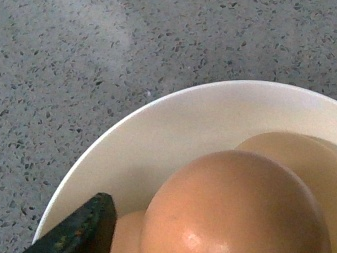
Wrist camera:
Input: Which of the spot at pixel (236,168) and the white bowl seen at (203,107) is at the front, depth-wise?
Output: the spot at pixel (236,168)
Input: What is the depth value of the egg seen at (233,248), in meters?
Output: 0.072m
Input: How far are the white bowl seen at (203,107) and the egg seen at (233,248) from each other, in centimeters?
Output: 7.1cm
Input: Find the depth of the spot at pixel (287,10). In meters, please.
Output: 0.215m
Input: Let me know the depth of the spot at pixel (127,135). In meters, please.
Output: 0.135m
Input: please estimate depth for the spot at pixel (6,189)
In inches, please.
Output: 7.4in
